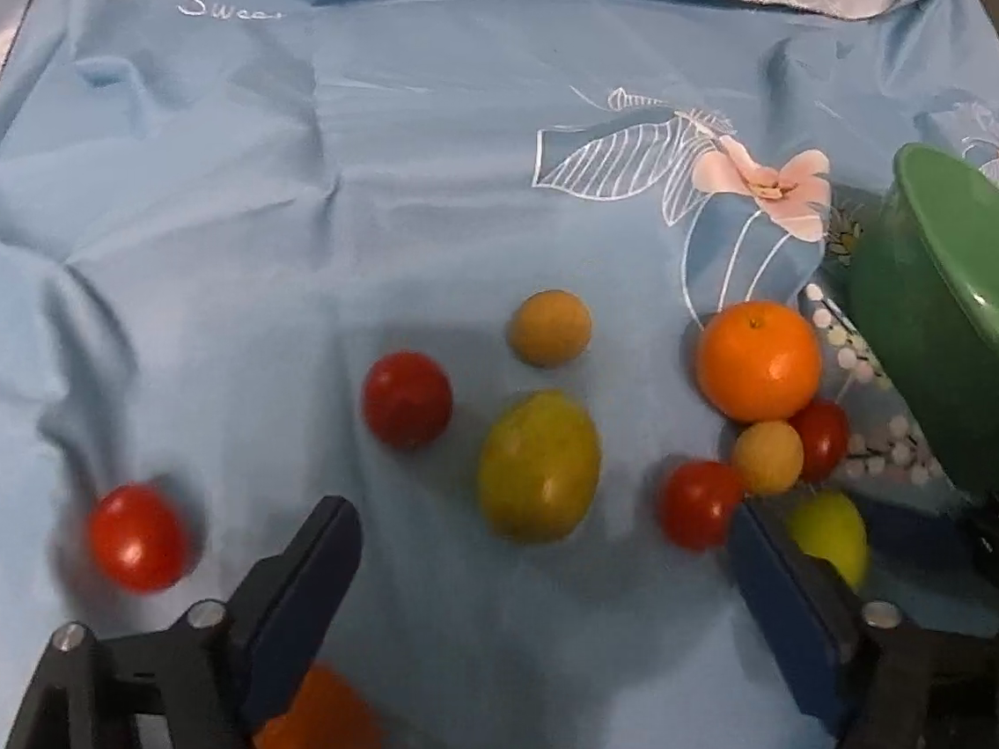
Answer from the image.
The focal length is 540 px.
The real-world width of the yellow-green fruit located at (539, 466) is close to 0.033 m.
The distance of the blue cloth located at (374, 156) from the partly hidden orange located at (321, 745) is about 0.197 m.
Between the partly hidden orange located at (321, 745) and the yellow-green fruit located at (539, 466), the greater distance from the camera belongs to the yellow-green fruit.
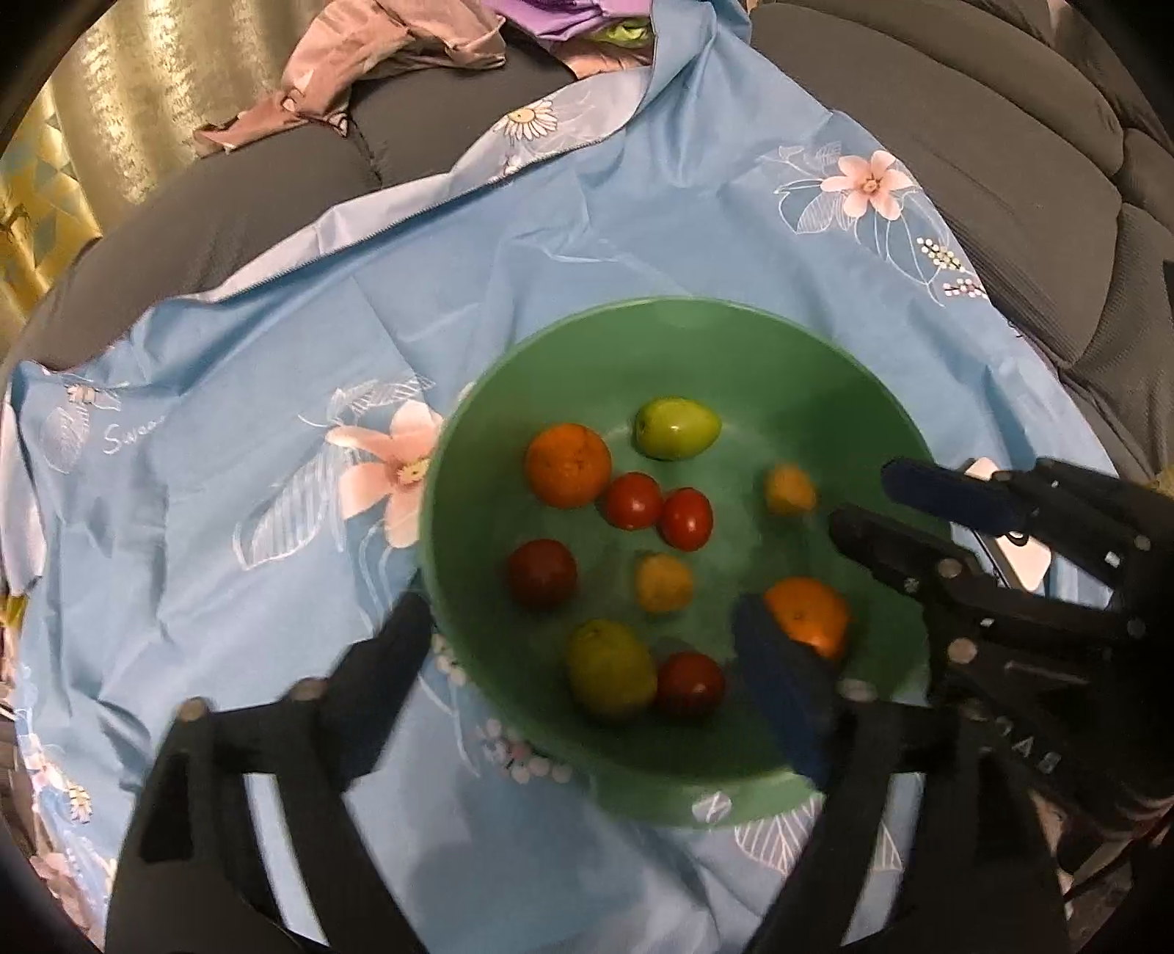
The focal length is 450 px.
The real-world width of the small yellow-orange ball located at (662, 581) is close to 0.027 m.
The distance of the green bowl located at (734, 338) from the blue flowered cloth located at (219, 410) is about 0.404 m.
Between the blue flowered cloth located at (219, 410) and the green bowl located at (734, 338), the greater distance from the camera belongs to the blue flowered cloth.
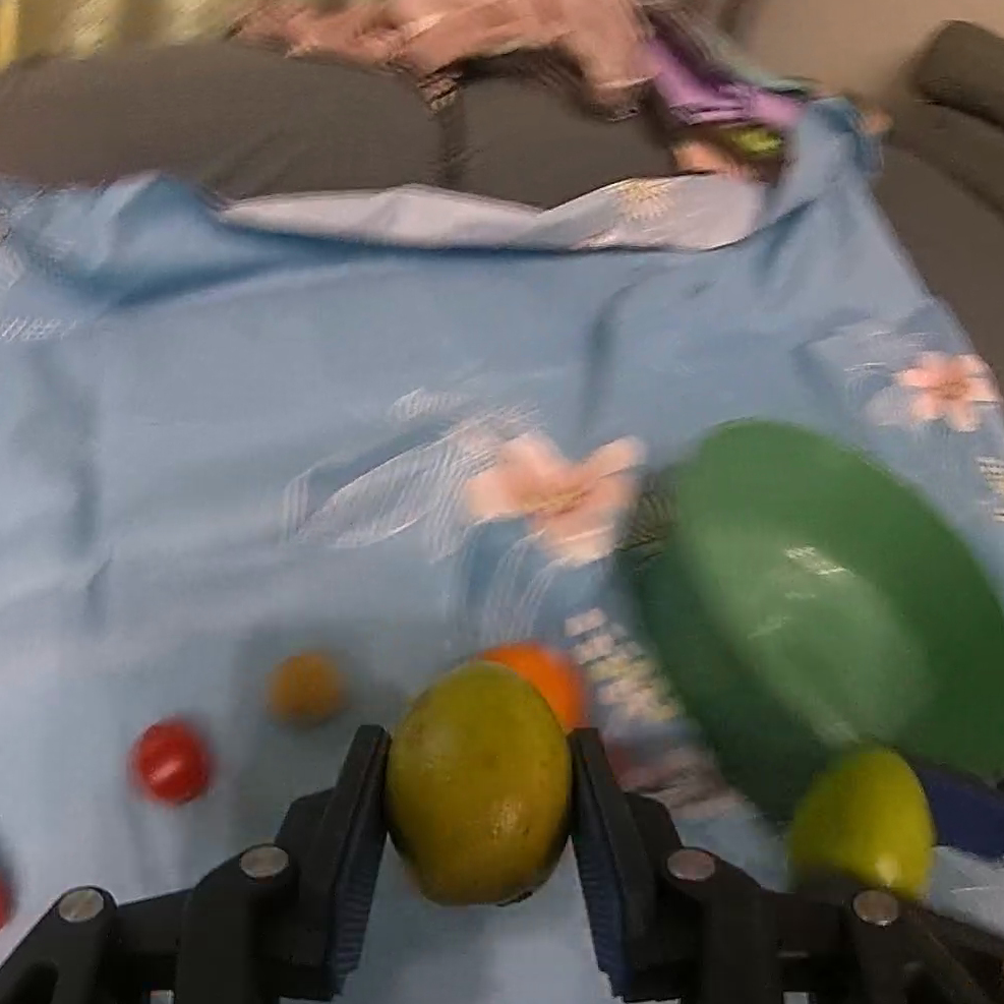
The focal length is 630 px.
The real-world width of the yellow-green mango located at (478, 784) is close to 0.033 m.
The distance of the blue cloth located at (128, 492) from the yellow-green mango located at (478, 784) is about 0.238 m.
Between the yellow-green mango located at (478, 784) and the blue cloth located at (128, 492), the greater distance from the camera belongs to the blue cloth.
